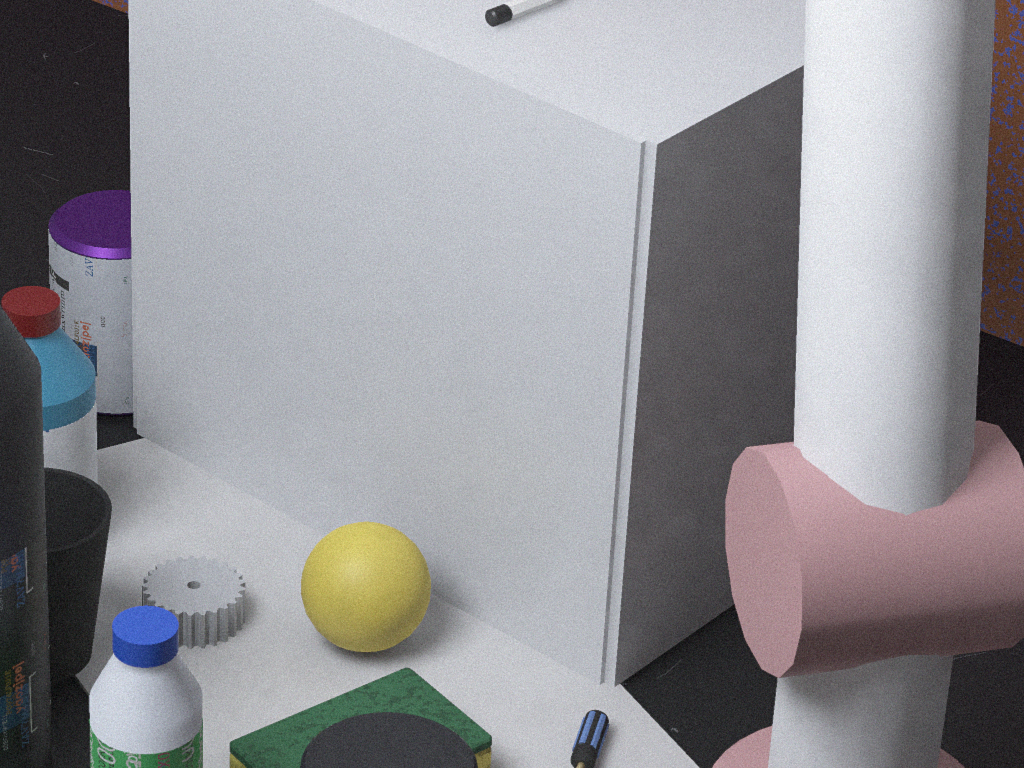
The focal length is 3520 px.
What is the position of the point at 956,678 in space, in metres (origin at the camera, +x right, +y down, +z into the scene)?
(0.230, 0.152, 1.821)

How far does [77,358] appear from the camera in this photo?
182.4cm

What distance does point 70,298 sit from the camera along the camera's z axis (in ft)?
6.41

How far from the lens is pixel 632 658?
179.9 cm

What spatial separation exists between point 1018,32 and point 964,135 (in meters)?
0.60

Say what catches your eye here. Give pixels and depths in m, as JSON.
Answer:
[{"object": "screwdriver", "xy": [589, 739], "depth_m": 1.738}, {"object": "ball", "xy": [365, 586], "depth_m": 1.770}]

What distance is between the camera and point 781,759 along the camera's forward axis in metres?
1.64

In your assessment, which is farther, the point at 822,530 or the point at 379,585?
the point at 379,585

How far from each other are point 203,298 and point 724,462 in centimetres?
30.1

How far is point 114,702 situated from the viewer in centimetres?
160.1

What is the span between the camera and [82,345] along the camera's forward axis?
6.451ft

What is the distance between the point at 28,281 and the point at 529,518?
46.4cm

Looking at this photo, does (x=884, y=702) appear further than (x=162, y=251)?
No

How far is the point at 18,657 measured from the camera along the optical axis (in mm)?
1638

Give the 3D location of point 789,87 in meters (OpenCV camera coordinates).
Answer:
(0.134, -0.143, 1.703)

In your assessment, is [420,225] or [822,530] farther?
[420,225]

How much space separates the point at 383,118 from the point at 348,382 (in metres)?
0.16

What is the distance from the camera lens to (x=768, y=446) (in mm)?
1582
